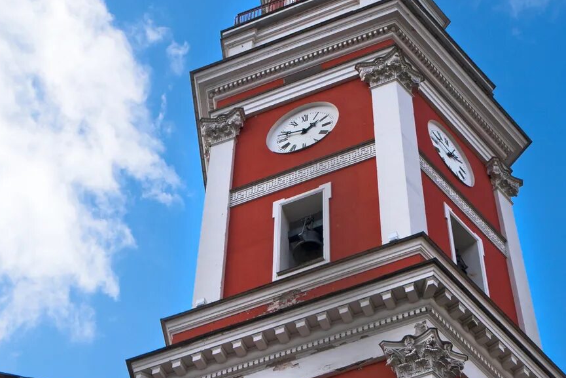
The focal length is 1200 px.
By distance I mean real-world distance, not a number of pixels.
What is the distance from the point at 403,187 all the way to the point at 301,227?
8.29 ft

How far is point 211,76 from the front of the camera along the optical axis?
29276 millimetres

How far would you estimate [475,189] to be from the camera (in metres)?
27.2

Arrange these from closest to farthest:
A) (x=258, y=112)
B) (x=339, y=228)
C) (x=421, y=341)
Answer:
1. (x=421, y=341)
2. (x=339, y=228)
3. (x=258, y=112)

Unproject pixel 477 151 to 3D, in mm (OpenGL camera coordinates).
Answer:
(4588, 880, -28531)

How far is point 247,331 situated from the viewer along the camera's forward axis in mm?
21597

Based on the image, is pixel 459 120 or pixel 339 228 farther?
pixel 459 120

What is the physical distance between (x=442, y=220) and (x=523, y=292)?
2.80 metres

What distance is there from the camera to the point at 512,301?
25.4m

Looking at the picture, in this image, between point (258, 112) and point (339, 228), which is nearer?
point (339, 228)

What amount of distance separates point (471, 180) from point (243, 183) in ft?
17.0

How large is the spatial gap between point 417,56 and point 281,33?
449 cm

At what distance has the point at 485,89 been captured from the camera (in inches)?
1157

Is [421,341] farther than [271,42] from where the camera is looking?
No

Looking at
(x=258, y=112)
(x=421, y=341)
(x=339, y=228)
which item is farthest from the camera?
(x=258, y=112)

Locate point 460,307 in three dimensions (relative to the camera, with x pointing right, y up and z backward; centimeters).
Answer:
(308, -205, -2089)

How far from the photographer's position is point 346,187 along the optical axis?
24.5 m

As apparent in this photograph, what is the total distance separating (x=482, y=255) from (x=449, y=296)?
15.8 ft

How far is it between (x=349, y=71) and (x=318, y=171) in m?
3.31

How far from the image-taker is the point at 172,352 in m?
22.0

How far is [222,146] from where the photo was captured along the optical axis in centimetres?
2763

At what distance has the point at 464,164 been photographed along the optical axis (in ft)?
90.3

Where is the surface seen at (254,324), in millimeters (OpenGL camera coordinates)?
(-517, -2432, -21601)
